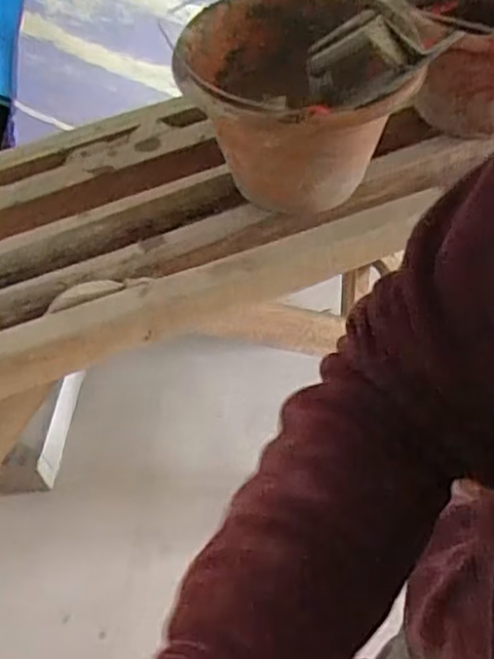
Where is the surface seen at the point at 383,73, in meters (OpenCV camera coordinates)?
(0.130, -0.244, 0.644)

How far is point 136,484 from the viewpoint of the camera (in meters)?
1.542

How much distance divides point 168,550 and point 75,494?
233mm

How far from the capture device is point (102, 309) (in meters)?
0.710

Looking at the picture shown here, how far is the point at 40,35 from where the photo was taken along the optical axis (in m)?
1.826

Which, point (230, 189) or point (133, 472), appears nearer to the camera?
point (230, 189)

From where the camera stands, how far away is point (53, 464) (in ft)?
4.814

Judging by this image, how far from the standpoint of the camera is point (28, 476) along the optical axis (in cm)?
154.8

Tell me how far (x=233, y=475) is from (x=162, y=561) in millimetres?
241

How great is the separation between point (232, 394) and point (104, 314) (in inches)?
35.86

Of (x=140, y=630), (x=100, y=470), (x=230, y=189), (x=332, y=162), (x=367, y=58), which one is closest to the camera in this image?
(x=367, y=58)

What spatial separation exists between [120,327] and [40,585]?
34.48 inches

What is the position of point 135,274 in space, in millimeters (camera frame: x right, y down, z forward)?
(-124, -62, 768)

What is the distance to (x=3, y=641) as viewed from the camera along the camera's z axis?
131.5cm

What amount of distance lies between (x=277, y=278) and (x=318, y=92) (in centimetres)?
20.7

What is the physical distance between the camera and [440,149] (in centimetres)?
82.8

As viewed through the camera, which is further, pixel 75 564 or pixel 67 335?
pixel 75 564

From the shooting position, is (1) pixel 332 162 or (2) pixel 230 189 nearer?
(1) pixel 332 162

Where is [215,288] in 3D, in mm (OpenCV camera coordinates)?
(-34, -45, 749)

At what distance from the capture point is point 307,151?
678 mm

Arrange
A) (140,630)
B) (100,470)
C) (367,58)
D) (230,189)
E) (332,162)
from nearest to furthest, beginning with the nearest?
(367,58)
(332,162)
(230,189)
(140,630)
(100,470)

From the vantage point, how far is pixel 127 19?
6.090 feet

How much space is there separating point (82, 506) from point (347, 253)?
984mm
